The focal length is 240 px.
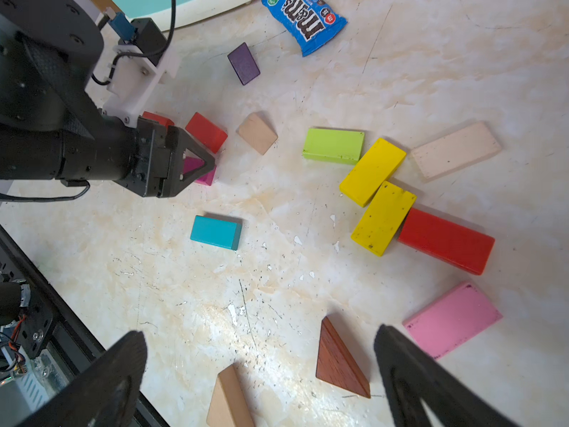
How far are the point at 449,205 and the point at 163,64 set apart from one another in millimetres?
296

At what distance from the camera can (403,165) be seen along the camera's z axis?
0.252 m

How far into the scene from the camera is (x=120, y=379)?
7.6 cm

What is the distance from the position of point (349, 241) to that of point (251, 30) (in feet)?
1.055

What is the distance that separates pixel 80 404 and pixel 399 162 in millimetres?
259

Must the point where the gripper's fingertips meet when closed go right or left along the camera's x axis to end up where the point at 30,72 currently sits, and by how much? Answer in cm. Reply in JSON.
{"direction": "left", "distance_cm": 12.6}

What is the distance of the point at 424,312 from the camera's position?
21.0cm

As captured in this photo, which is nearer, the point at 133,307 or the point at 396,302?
the point at 396,302

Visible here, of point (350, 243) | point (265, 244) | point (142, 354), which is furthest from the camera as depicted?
point (265, 244)

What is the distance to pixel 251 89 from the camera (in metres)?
0.327

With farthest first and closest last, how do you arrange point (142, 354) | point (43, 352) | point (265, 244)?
point (43, 352)
point (265, 244)
point (142, 354)

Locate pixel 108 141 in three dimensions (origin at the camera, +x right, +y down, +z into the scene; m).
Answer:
(-0.151, -0.057, 0.188)

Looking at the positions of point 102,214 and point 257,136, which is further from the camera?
point 102,214

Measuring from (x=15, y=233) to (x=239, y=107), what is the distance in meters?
0.512

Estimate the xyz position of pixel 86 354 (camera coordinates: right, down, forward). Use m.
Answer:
(-0.277, 0.184, 0.312)

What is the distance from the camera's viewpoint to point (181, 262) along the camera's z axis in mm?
300

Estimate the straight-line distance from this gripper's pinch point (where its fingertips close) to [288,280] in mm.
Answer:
164

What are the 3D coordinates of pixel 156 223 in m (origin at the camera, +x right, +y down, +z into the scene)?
(-0.185, 0.013, 0.326)

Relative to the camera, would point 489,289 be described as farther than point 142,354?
Yes

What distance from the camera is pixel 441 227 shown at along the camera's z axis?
0.718ft

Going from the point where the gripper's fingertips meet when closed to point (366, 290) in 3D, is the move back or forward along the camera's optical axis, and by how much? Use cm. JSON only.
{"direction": "forward", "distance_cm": 14.1}

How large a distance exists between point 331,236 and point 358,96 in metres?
0.153

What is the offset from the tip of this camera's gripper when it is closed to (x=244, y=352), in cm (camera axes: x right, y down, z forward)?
(-3.4, 8.9, 15.9)

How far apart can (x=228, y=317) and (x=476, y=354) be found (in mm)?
221

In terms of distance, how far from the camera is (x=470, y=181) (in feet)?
0.767

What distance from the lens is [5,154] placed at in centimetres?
13.4

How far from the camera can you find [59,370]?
1.033ft
